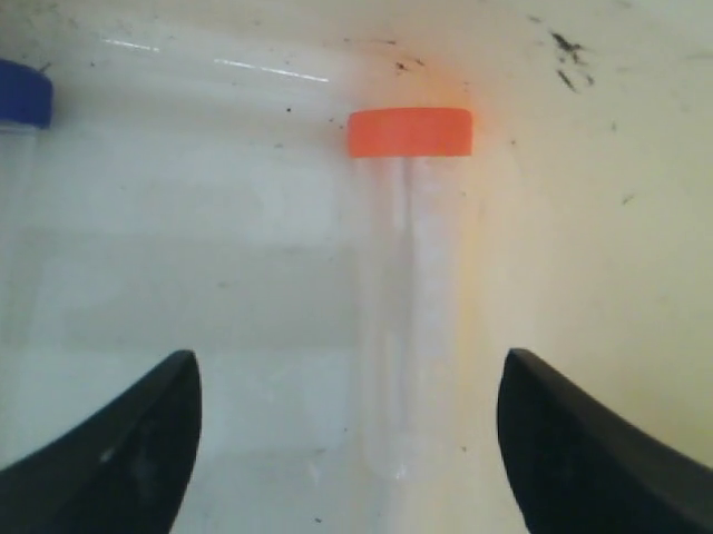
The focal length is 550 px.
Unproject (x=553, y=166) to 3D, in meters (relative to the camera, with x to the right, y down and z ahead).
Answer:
(0.046, -0.018, 0.128)

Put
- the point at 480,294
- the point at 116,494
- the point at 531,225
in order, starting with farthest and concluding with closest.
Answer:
the point at 480,294 → the point at 531,225 → the point at 116,494

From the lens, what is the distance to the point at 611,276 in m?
0.115

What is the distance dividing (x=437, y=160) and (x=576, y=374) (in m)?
0.071

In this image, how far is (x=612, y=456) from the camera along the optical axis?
0.260 feet

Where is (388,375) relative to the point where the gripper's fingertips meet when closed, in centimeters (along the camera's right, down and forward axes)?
(1.1, 0.9, 5.2)

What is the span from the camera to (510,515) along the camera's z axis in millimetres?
150

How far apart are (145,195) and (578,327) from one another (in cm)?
11.5

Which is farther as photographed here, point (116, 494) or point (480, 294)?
point (480, 294)

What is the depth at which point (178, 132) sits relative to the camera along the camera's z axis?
0.152m

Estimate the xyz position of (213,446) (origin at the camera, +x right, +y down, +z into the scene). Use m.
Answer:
(-0.041, 0.059, 0.162)

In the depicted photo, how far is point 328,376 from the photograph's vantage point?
0.168 m

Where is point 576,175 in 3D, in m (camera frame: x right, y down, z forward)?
(0.049, -0.015, 0.121)

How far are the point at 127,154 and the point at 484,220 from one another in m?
0.101

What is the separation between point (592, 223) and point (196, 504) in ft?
0.440

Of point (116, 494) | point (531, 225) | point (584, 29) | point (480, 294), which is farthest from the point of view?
point (480, 294)

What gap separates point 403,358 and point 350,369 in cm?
1.7

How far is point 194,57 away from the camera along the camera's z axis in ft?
0.489

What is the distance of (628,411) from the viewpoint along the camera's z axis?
110 millimetres

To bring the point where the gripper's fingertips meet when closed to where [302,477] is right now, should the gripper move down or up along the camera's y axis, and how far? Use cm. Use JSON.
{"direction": "down", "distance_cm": 4.0}

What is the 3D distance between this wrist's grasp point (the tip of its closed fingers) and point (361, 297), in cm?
5.0

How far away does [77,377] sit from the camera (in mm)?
151

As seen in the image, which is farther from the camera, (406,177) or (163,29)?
(406,177)

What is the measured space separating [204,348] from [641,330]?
112mm

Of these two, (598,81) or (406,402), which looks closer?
(598,81)

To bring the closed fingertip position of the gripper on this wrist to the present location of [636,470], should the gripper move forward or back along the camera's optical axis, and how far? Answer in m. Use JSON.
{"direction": "back", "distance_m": 0.045}

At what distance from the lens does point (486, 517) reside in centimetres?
16.0
